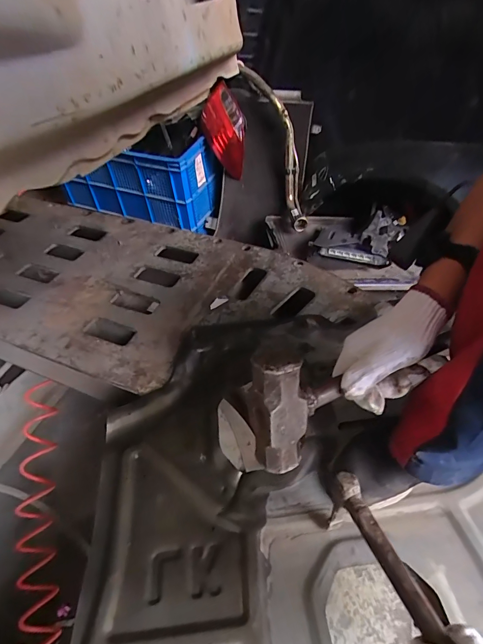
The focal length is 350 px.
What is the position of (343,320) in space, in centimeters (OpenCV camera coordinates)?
(21.3, -0.4, 74.1)

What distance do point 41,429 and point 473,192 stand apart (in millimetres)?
1335

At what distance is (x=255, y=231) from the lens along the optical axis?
6.366 ft

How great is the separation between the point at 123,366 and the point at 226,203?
1338mm

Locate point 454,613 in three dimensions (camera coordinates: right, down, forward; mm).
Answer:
(244, 334, 407)

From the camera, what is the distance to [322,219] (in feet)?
5.604

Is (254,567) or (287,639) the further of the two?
(254,567)

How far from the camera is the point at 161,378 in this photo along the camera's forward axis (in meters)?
0.674

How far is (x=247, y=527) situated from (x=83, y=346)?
482 mm

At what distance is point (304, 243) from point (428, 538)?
49.54 inches

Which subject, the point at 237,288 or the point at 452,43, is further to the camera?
the point at 452,43

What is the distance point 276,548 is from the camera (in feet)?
1.540

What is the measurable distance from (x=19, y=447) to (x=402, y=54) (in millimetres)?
2083

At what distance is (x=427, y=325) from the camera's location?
37.1 centimetres

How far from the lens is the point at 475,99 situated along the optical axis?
148.0 centimetres

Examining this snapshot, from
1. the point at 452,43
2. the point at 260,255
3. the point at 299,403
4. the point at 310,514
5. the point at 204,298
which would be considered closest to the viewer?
the point at 299,403

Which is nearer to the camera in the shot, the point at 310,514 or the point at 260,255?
the point at 310,514

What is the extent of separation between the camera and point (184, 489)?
1.743ft

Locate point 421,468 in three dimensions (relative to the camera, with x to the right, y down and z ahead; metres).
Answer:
(0.212, 0.172, 0.418)

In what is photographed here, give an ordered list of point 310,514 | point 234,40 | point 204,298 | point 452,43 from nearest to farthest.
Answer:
point 234,40
point 310,514
point 204,298
point 452,43

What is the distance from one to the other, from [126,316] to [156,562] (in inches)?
19.20

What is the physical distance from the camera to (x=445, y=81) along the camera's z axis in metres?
1.482

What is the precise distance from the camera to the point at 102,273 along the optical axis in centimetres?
91.0
